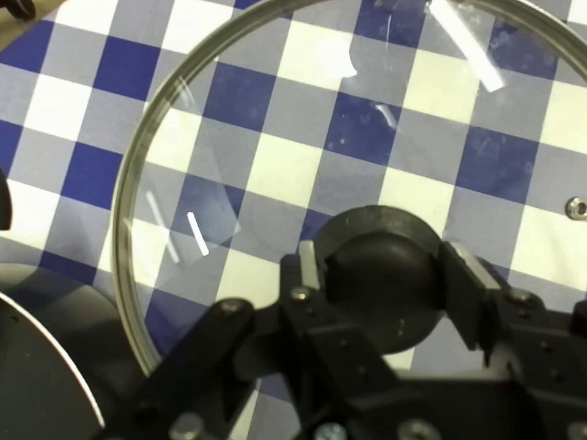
- Say which is nearer to the lens: pixel (354, 355) or pixel (22, 209).
- pixel (354, 355)
- Distance of pixel (572, 139) from the lens? No need to be exact. Don't use digits.
- twenty-seven centimetres
- What distance separates pixel (348, 241) from the camera? No need to be exact. Don't use digits.
- sixteen centimetres
